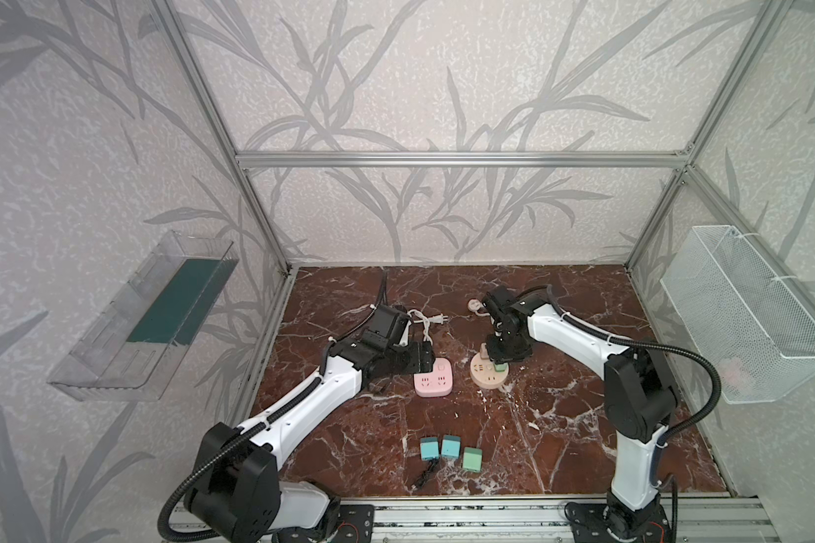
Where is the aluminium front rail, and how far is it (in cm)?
(704, 523), 76.9 cm
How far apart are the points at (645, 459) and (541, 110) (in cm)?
79.2
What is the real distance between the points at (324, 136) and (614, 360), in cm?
86.0
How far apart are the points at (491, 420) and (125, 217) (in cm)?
86.1
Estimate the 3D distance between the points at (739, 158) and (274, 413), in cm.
107.9
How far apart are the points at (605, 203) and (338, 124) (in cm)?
79.6
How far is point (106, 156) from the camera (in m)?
0.620
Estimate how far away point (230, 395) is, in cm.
97.2
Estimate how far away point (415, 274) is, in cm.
122.2
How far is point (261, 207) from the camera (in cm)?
107.3
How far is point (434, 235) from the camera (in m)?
1.193
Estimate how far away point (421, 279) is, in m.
1.202
